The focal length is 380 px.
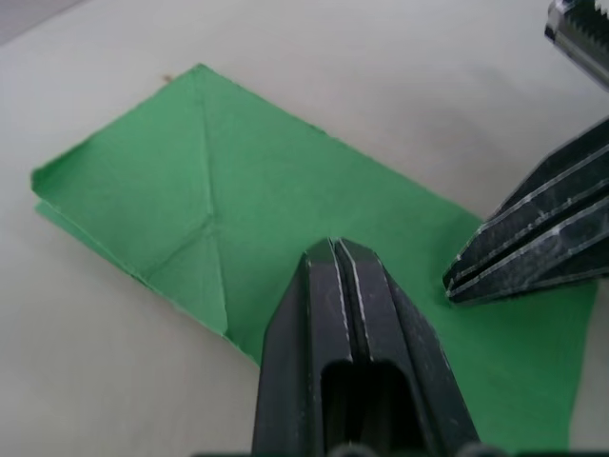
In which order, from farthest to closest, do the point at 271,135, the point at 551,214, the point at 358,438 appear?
the point at 271,135 > the point at 551,214 > the point at 358,438

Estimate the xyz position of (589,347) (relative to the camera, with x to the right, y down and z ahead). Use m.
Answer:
(0.075, 0.032, 0.098)

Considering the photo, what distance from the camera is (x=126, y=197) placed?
10.2 cm

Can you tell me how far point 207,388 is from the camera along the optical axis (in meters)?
0.086

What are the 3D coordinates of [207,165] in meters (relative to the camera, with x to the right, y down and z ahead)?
(-0.028, -0.018, 0.110)

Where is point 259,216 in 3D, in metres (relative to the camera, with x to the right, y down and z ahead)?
(-0.013, -0.003, 0.105)

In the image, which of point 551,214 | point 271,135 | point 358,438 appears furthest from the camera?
point 271,135

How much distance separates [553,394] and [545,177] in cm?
5.4

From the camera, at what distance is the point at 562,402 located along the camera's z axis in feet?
0.299

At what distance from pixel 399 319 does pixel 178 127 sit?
0.293 feet

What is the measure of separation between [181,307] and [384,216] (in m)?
0.062

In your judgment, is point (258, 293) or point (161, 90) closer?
point (258, 293)

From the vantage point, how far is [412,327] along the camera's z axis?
0.064 metres

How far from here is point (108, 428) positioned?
83mm

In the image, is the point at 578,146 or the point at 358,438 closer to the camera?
the point at 358,438

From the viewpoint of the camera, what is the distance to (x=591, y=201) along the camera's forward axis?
0.080 metres

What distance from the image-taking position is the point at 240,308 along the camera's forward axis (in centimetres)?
8.8

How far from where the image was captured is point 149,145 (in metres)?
0.112

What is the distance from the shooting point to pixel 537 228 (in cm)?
8.4

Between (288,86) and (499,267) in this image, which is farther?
(288,86)

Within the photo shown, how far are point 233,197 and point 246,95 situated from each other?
1.60 inches

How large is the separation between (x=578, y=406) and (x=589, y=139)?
65mm

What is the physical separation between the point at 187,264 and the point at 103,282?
23mm
